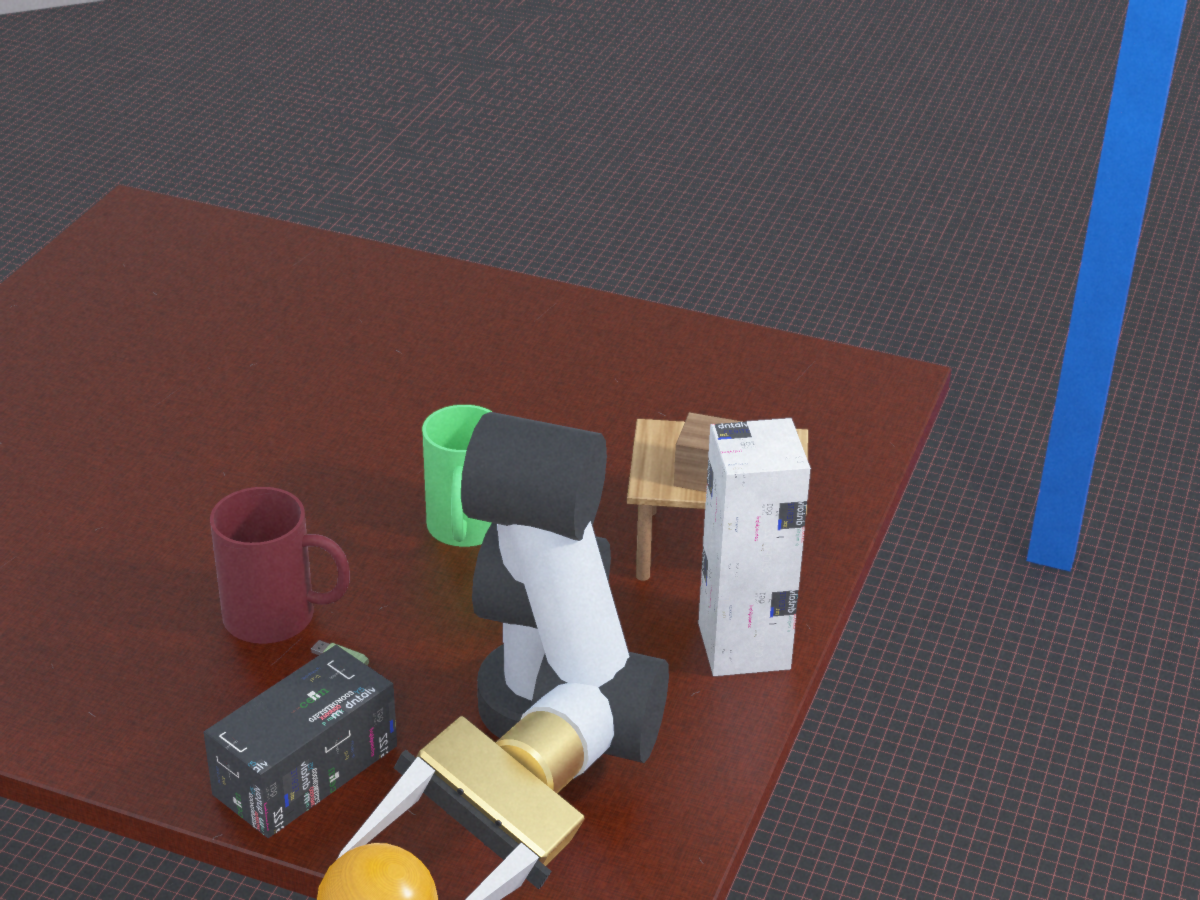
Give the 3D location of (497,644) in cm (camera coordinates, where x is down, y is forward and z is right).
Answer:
(16.1, 167.7, -8.5)

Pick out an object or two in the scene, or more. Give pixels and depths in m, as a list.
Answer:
- mug (268,570): 1.629 m

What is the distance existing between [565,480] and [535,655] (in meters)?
0.19

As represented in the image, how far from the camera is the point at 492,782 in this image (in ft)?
4.58

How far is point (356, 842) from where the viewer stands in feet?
4.31

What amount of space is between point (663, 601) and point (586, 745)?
0.29 metres

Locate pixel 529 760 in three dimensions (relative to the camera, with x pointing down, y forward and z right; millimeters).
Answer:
(217, 1417, -49)

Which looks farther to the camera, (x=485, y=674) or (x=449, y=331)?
(x=449, y=331)

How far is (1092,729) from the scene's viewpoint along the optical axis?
2.67 metres

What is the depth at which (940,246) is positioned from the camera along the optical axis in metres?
3.66

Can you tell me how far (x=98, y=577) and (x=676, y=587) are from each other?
49.6 cm

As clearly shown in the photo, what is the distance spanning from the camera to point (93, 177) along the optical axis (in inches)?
150.05

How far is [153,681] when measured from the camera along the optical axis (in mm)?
1635

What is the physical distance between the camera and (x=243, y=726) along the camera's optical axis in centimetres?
150.0

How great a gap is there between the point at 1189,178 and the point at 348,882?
3017mm

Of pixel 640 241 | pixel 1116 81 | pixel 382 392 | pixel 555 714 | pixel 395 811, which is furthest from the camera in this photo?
pixel 640 241

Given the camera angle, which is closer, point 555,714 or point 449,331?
point 555,714

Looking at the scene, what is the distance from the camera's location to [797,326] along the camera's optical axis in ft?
11.28
